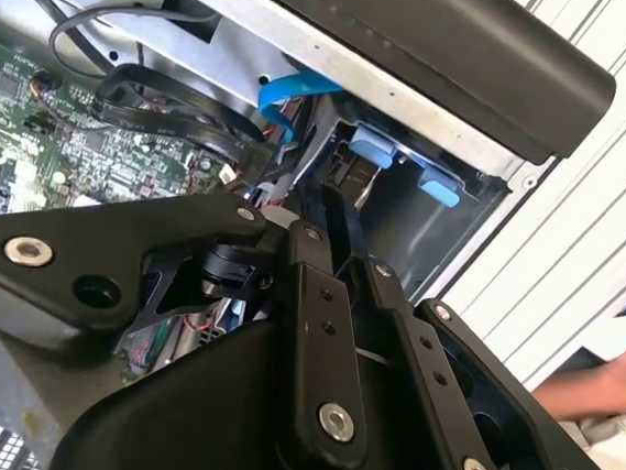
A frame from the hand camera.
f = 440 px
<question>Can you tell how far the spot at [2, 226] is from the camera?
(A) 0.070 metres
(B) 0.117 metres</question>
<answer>A</answer>
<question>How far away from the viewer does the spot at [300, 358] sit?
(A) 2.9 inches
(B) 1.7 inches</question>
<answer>A</answer>
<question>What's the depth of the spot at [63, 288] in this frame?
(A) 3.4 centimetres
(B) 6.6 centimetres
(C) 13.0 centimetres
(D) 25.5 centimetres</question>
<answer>B</answer>
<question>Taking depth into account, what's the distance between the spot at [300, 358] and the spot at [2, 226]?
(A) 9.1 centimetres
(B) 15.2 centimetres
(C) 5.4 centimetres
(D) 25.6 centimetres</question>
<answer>C</answer>
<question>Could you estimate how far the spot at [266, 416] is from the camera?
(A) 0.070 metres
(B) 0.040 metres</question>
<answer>A</answer>
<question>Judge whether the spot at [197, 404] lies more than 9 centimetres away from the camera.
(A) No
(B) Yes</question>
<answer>A</answer>
